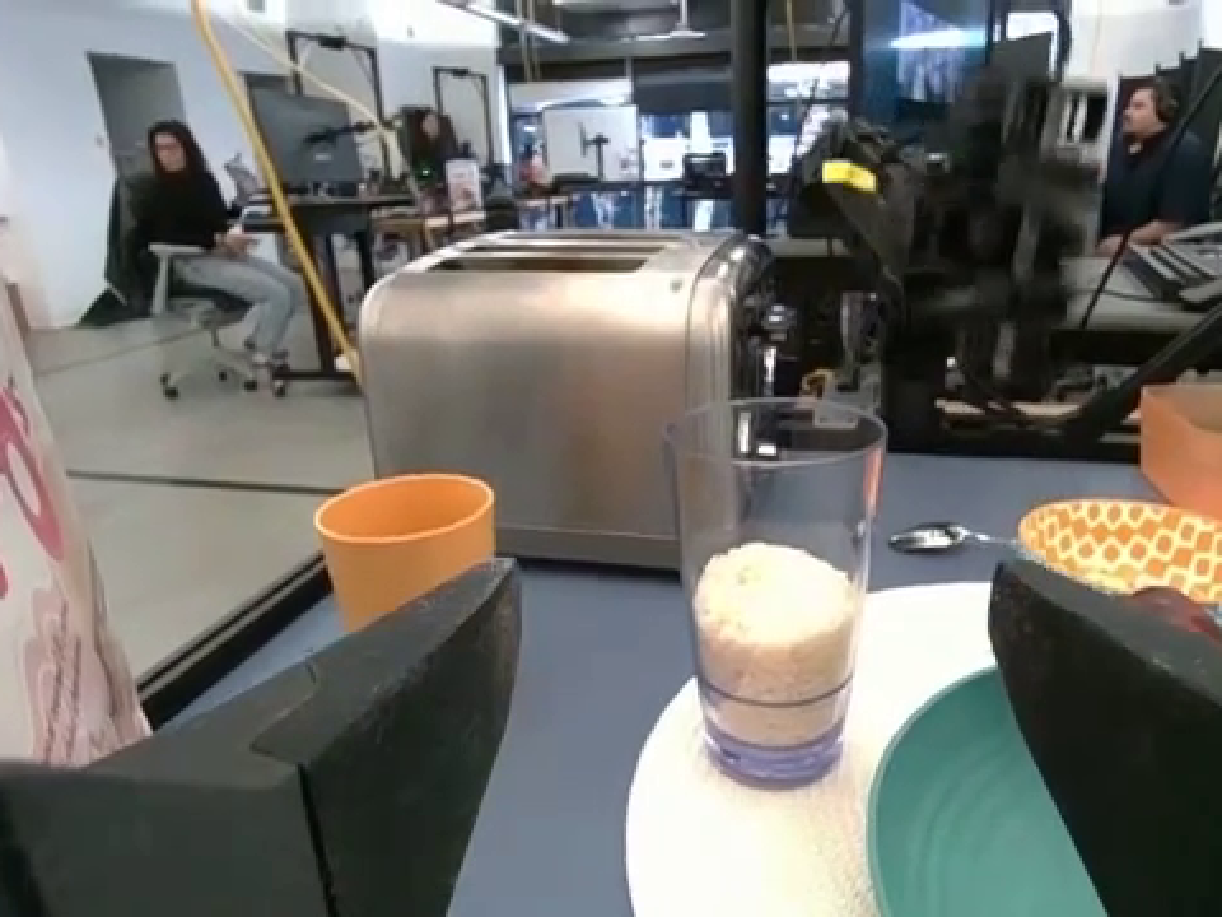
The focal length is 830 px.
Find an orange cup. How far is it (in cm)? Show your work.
Pixel: (388, 561)
Edge pixels: (329, 571), (491, 490)
Size in pixels = sqrt((491 - 329)^2 + (571 - 490)^2) = 181 px
True size ≈ 8.3 cm
Depth = focal length * true size / size in pixels = 830 * 8.3 / 181 = 38.1 cm
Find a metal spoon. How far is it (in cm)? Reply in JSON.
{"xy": [938, 536], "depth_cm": 57.5}
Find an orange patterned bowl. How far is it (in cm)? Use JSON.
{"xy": [1129, 546], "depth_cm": 47.9}
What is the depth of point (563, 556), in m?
0.544
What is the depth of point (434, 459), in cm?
54.1
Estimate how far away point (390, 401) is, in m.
0.534
